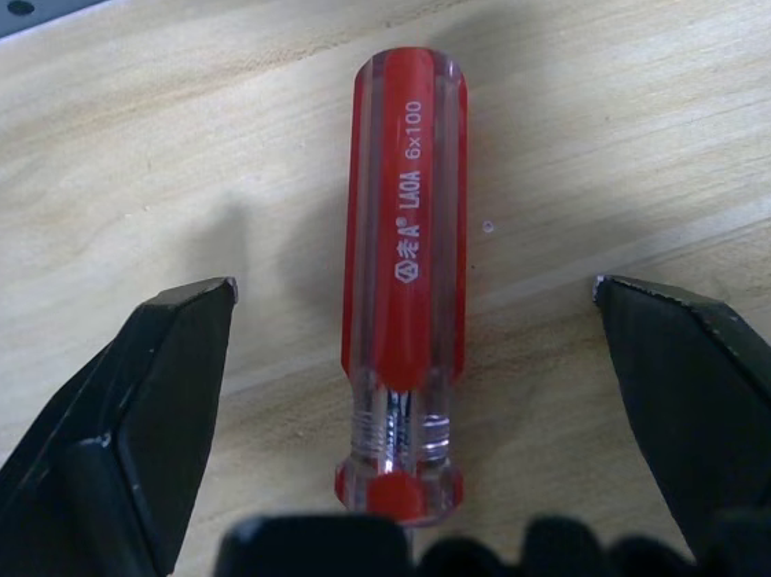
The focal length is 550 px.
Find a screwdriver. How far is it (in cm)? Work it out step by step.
Position in the image: (407, 184)
Edges: (344, 286), (465, 288)
Apparent size = √((465 - 344)² + (288 - 286)²) = 121 px
Real size ≈ 2.2 cm
Depth = focal length × real size / apparent size = 550 × 2.2 / 121 = 10.0 cm
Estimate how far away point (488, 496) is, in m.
0.105
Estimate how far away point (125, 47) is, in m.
0.137
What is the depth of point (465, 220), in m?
0.101
